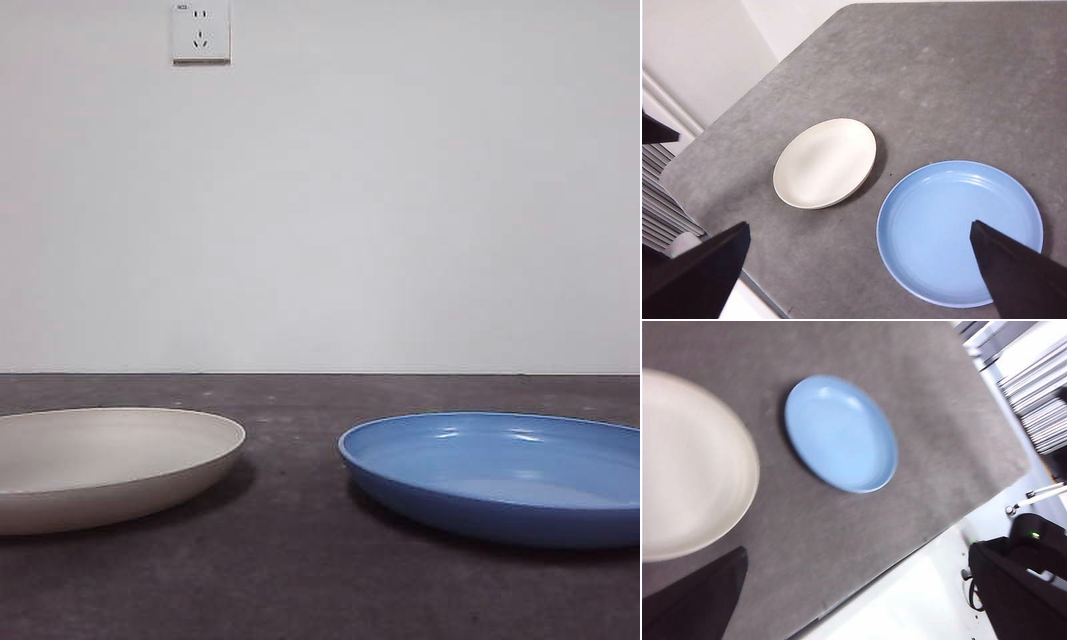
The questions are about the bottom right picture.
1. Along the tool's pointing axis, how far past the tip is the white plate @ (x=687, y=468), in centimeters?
About 20.7 cm
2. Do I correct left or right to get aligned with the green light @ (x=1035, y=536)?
Right
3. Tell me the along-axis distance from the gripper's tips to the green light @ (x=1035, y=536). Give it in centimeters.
About 30.4 cm
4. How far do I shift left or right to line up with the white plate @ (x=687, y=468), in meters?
0.186 m to the left
